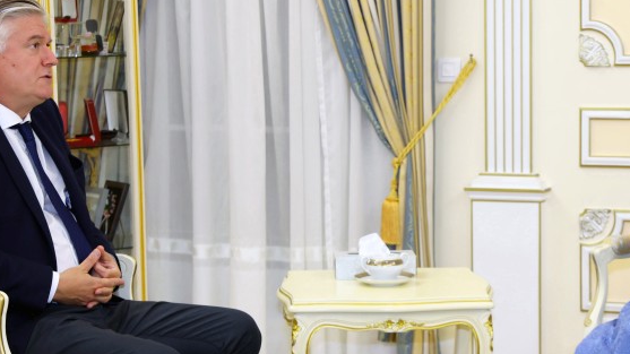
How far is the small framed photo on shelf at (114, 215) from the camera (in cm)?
507.4
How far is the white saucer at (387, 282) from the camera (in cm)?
380.2
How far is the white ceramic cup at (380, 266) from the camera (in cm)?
380.1
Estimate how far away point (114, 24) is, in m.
4.980
